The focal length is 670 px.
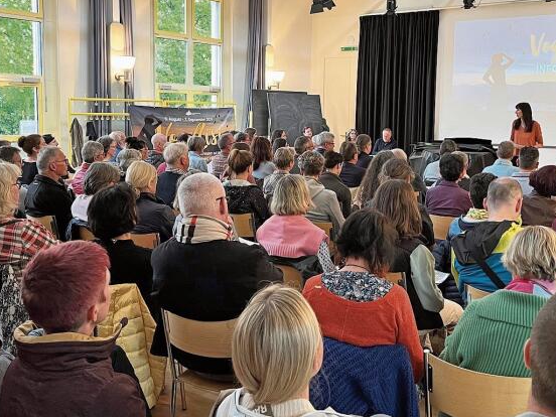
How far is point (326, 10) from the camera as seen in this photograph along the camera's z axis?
15.8 m

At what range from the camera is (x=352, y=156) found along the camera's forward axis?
23.6 ft

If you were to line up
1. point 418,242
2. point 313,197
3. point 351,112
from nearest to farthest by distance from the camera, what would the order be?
point 418,242 → point 313,197 → point 351,112

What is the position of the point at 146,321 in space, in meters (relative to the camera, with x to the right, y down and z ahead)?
(-0.63, 0.55, 3.21)

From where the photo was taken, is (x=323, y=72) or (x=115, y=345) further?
(x=323, y=72)

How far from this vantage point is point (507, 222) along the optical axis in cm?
351

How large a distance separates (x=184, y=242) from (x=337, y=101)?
1339 cm

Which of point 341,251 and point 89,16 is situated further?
point 89,16

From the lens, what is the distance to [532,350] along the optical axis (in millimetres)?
1275

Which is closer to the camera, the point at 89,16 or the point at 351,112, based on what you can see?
the point at 89,16

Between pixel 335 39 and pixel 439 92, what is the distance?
116 inches

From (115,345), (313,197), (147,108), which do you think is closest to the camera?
(115,345)

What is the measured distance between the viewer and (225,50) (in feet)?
46.1

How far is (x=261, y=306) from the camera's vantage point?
1.56 meters

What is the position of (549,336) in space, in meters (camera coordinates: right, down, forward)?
(0.50, 0.24, 1.25)

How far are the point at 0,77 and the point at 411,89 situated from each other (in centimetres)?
844

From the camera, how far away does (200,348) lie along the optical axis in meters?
2.87

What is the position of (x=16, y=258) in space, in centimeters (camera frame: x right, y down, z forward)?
(-118, 23, 299)

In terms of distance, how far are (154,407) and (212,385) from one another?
710mm

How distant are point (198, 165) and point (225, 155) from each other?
1.06 feet

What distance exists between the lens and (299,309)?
62.1 inches

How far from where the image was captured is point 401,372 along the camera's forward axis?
2358 mm

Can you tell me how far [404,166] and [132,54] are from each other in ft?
25.7
